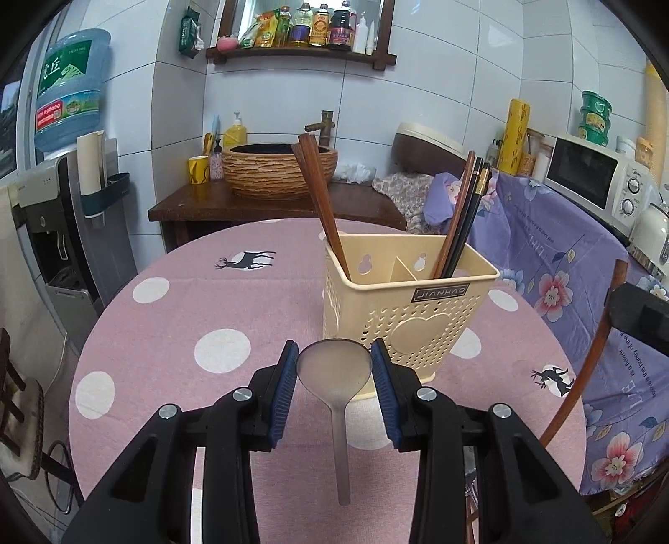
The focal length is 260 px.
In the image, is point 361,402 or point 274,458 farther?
point 361,402

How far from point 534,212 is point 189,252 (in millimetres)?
1028

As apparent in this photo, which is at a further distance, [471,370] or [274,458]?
[471,370]

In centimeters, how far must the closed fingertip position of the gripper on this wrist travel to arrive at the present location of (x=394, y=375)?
4.7

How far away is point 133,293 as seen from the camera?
0.323 meters

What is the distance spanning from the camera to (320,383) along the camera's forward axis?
0.359ft

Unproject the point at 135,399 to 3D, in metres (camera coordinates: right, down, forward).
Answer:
(-0.217, 0.128, 0.194)

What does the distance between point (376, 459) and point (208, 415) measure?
0.189 m

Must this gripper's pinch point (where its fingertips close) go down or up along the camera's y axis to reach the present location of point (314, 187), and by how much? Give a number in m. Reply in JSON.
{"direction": "up", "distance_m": 0.094}

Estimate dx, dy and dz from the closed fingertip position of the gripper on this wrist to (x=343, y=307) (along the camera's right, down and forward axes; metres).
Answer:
(0.006, -0.017, 0.036)

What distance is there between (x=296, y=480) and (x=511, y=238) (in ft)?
3.279

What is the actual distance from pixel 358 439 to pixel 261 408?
0.179 metres

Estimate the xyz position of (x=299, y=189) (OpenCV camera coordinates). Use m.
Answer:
(-0.101, -0.260, 0.691)

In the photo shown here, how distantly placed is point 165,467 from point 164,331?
30.1 cm

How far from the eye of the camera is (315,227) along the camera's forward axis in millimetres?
581

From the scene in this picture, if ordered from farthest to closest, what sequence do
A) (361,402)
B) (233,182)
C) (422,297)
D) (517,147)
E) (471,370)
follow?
(517,147) > (233,182) > (471,370) > (361,402) > (422,297)

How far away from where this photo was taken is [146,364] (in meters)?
0.234

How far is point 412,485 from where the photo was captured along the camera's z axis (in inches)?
6.65

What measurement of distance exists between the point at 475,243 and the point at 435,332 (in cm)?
58.0

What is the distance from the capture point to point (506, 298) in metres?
0.430

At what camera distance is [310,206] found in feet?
2.260

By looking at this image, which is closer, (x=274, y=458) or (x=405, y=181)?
(x=274, y=458)

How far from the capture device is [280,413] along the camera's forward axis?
7.8 cm

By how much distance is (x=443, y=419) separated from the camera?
63mm

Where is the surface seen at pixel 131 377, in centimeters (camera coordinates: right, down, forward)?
(-23.7, 11.2, 21.2)

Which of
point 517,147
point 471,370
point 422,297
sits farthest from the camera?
point 517,147

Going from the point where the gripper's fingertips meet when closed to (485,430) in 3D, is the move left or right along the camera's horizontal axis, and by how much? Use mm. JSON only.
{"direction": "right", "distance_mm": 47}
